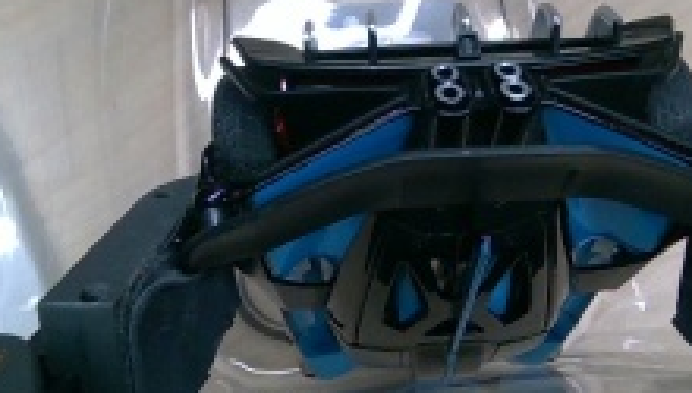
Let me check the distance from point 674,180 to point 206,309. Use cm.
approx. 5.9 centimetres
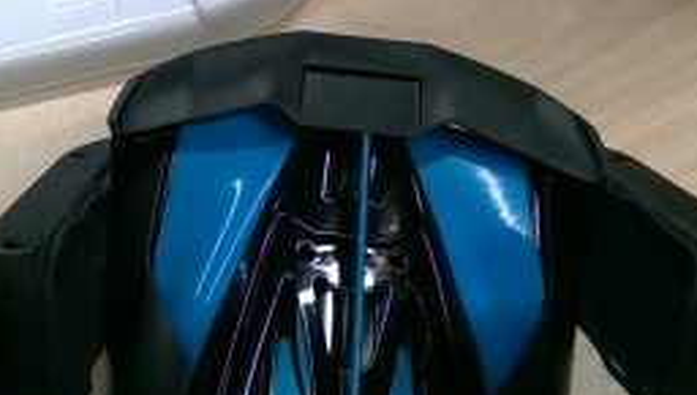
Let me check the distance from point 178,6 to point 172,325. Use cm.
approx. 6.2 centimetres
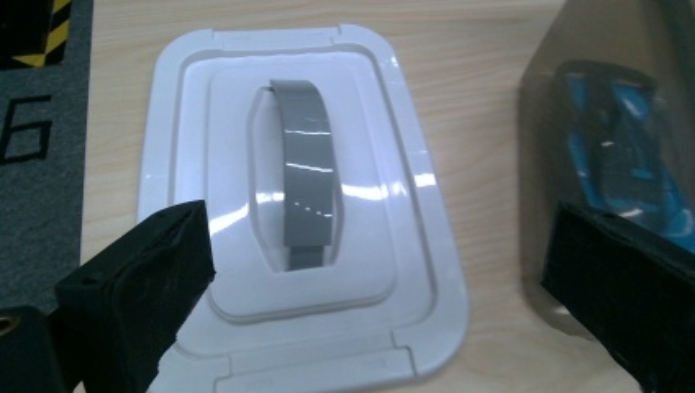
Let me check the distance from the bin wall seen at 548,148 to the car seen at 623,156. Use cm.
approx. 6.0 centimetres
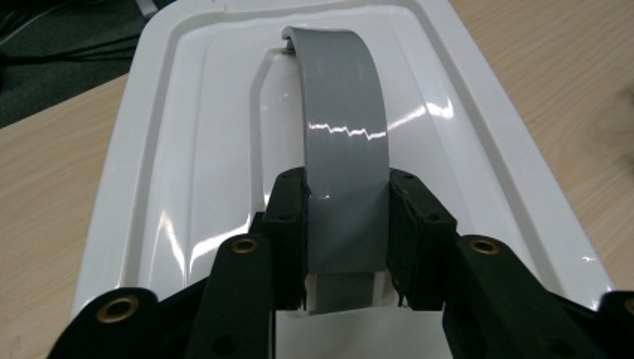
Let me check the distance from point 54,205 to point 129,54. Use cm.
approx. 132.3 centimetres
